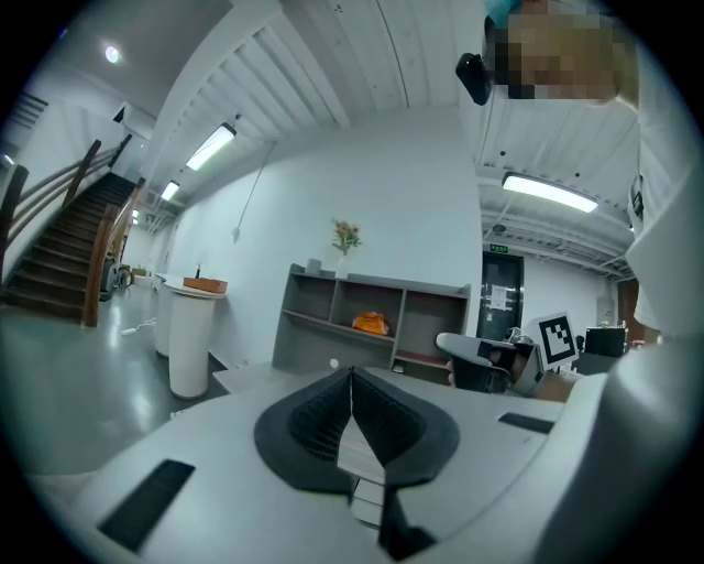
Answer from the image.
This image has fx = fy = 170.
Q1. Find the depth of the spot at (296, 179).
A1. Approximately 127.2 centimeters.

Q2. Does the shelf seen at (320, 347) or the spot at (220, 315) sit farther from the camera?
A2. That's the spot at (220, 315).

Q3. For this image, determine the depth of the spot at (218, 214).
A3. Its depth is about 179.7 centimeters.

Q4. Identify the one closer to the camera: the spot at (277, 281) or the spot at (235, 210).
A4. The closer one is the spot at (277, 281).

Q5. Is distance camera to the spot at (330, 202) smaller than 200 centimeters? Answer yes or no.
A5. yes

